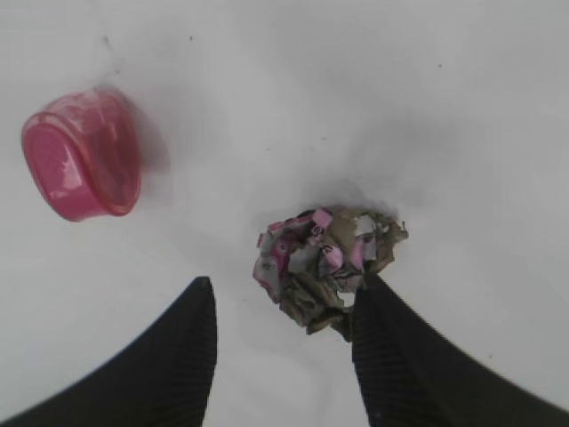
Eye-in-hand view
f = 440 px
the pink pencil sharpener aperture needed = 3.9 cm
distance from the pink pencil sharpener at pixel column 83, row 164 to the crumpled paper ball at pixel column 324, row 258 = 8.2 cm
camera-nearest of the crumpled paper ball and the pink pencil sharpener = the pink pencil sharpener
